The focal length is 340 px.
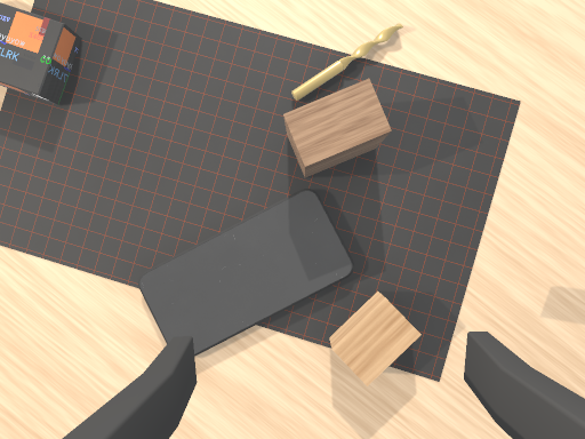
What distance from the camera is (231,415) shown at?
0.808ft

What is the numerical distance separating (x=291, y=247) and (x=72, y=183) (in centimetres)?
17.0

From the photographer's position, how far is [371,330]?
22.1cm

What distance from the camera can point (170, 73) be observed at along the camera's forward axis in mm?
253

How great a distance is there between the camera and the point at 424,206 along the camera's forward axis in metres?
0.24

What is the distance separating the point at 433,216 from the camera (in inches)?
9.61

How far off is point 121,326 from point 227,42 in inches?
8.77

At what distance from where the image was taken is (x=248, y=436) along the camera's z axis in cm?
24.6

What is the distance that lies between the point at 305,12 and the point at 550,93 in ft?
0.61

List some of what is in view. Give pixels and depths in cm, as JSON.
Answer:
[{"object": "box", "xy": [35, 54], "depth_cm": 23.6}, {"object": "phone", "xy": [247, 272], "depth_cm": 24.0}, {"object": "block", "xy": [373, 338], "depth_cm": 22.1}]

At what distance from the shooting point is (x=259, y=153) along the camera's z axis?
0.25m

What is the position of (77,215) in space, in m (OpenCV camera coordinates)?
(-0.160, -0.003, 0.253)

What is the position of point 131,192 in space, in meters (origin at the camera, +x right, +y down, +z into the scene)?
(-0.119, -0.020, 0.252)

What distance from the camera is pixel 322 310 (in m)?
0.24

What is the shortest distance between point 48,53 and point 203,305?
20.5cm
